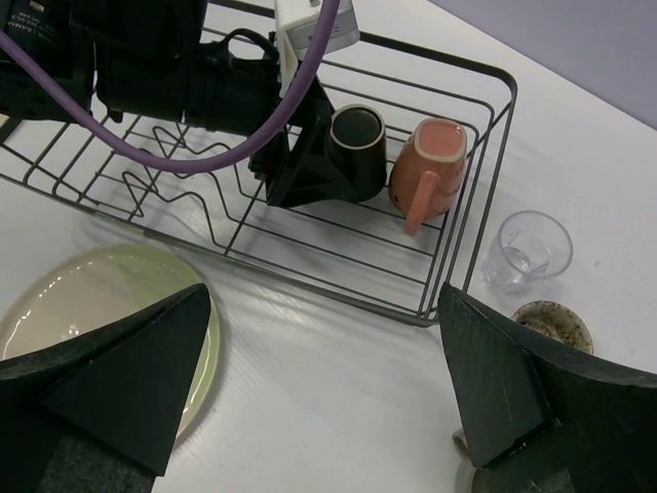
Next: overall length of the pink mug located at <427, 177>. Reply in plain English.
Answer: The overall length of the pink mug located at <427, 177> works out to 3.6 inches.
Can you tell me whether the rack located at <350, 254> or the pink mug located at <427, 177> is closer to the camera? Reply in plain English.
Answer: Of the two, the rack located at <350, 254> and the pink mug located at <427, 177>, the one nearest the camera is the pink mug.
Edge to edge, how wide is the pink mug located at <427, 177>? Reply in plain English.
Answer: The pink mug located at <427, 177> is approximately 2.4 inches in width.
